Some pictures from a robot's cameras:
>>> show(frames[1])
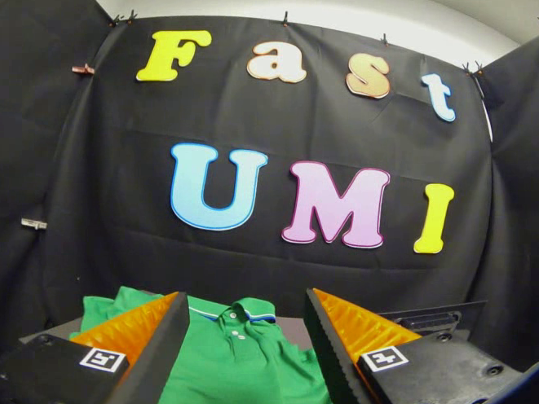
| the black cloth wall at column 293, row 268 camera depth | 0.946 m. |
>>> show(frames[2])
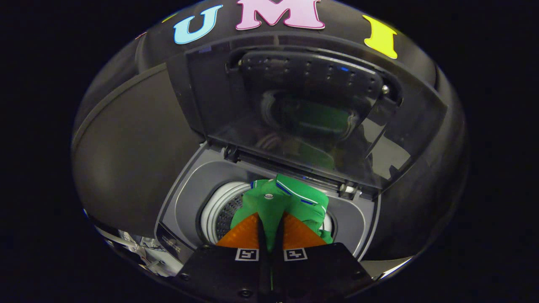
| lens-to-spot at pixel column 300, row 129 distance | 0.209 m. |
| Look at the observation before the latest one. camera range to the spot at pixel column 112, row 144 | 0.998 m. |
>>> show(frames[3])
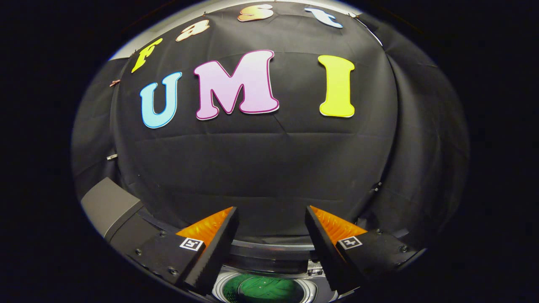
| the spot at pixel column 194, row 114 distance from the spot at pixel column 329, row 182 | 0.712 m. |
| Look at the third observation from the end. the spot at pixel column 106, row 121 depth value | 1.008 m. |
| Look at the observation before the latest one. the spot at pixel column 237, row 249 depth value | 0.064 m. |
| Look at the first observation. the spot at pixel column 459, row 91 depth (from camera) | 1.050 m. |
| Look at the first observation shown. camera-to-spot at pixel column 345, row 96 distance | 1.026 m. |
